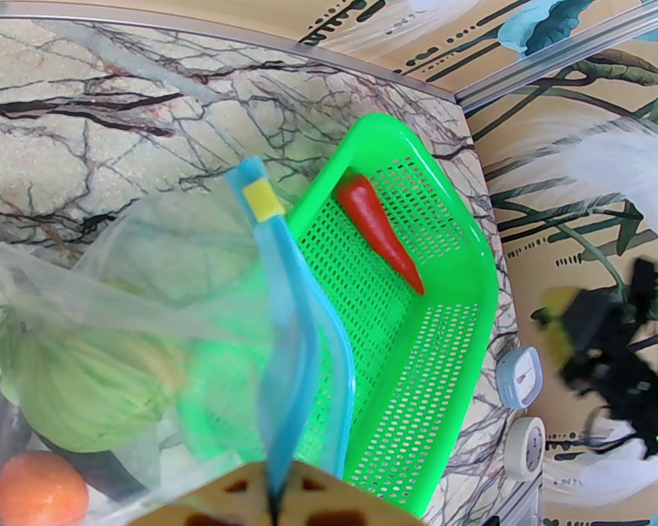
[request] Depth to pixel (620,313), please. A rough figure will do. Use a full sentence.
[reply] The range from the camera to pixel (620,313) is 13 inches.
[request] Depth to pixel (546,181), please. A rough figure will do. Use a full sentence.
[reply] The range from the camera to pixel (546,181) is 29 inches.
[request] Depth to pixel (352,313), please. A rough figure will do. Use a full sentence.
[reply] The range from the camera to pixel (352,313) is 18 inches.
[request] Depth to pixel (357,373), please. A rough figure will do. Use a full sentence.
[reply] The range from the camera to pixel (357,373) is 18 inches.
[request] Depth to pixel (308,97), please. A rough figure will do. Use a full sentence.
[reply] The range from the camera to pixel (308,97) is 20 inches.
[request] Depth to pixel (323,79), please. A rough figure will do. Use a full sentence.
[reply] The range from the camera to pixel (323,79) is 21 inches.
